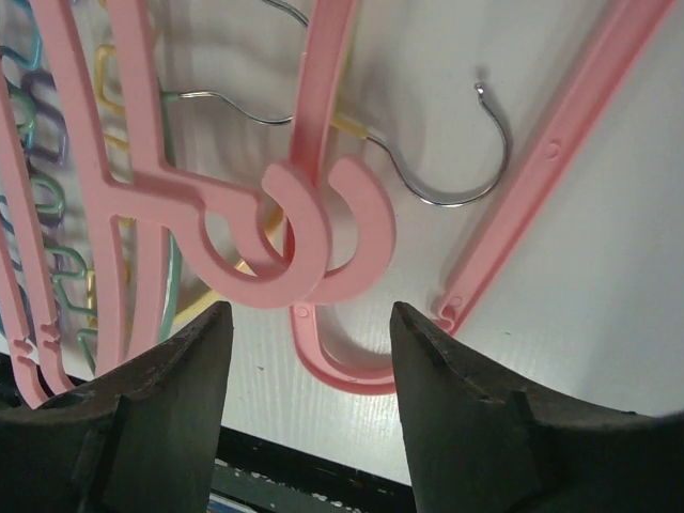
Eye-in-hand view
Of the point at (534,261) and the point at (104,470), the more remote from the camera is the point at (534,261).
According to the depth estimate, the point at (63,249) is twenty-nine centimetres from the camera.
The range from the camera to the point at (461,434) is eight centimetres.
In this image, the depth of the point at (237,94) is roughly twenty-two centimetres.
